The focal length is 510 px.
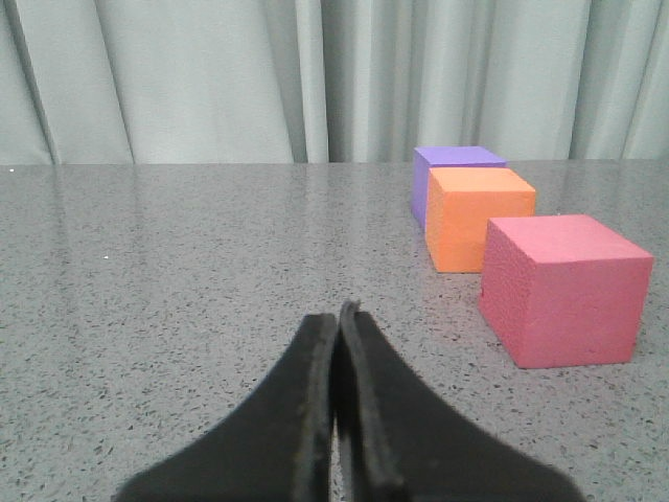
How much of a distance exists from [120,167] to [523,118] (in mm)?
498

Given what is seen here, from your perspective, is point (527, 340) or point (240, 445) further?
point (527, 340)

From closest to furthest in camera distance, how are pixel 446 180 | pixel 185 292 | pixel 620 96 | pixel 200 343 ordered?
1. pixel 200 343
2. pixel 185 292
3. pixel 446 180
4. pixel 620 96

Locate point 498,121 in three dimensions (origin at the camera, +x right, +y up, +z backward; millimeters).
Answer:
(209, 136, -660)

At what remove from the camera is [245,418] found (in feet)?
0.242

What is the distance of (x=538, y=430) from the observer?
219 millimetres

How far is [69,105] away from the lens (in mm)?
598

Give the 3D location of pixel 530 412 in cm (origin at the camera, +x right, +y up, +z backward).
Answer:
(8.6, -8.2, -22.9)

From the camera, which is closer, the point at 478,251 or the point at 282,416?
the point at 282,416

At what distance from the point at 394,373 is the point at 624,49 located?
65.8 cm

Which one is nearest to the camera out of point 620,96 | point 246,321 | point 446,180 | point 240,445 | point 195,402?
point 240,445

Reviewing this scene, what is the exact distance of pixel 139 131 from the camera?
0.628 metres

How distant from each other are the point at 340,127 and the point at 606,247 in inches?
17.88

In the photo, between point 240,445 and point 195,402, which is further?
point 195,402

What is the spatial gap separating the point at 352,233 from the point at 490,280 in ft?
0.510

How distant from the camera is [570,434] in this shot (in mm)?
217

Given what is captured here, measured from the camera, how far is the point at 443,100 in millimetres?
631

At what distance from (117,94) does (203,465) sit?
24.83 inches

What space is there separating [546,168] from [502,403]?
1.448 feet

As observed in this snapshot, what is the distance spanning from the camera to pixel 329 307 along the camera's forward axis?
1.027 feet

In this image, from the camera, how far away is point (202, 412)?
9.09 inches

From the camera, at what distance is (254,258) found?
1.245ft

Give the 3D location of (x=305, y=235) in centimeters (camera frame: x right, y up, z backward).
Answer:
(-2.4, -0.7, -42.2)
